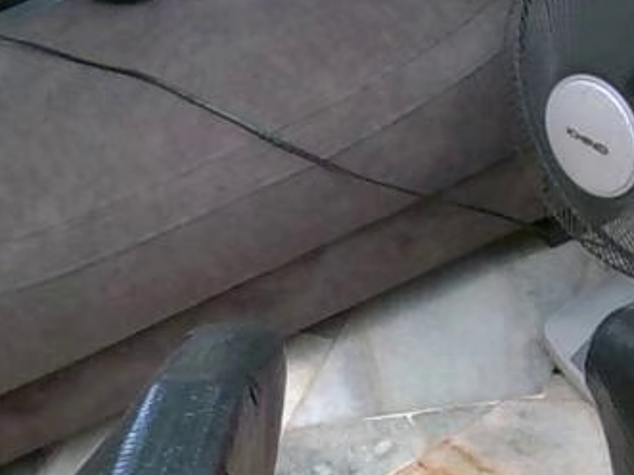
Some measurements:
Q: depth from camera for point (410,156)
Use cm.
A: around 78.3 centimetres
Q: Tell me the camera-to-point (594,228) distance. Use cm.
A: around 65.4 centimetres
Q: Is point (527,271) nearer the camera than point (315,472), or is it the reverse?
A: point (315,472)
